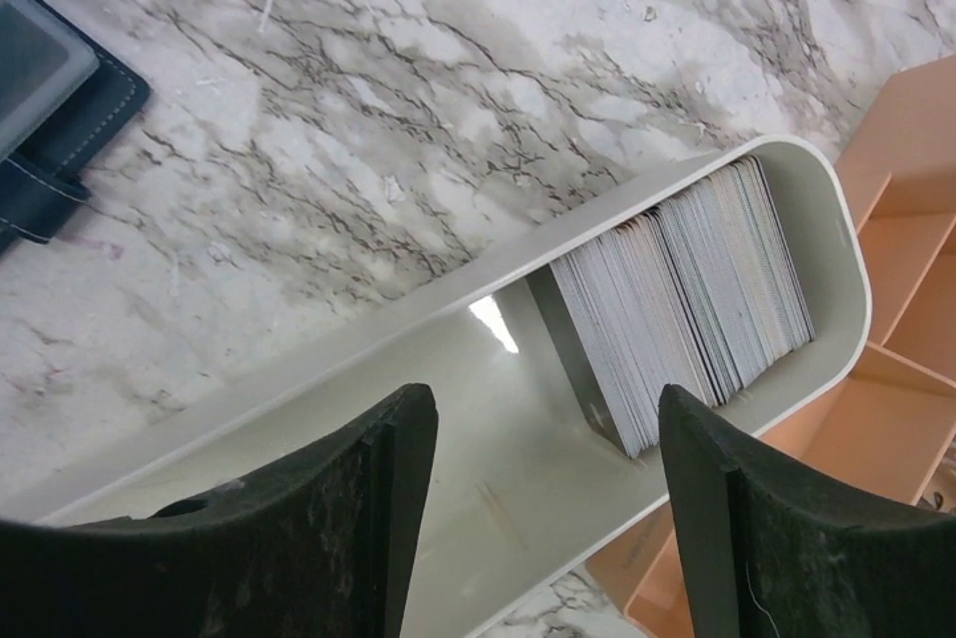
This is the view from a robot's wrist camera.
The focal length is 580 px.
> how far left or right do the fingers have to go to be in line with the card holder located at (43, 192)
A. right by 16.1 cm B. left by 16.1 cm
B
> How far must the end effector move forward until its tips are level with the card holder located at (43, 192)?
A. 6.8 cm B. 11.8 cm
A
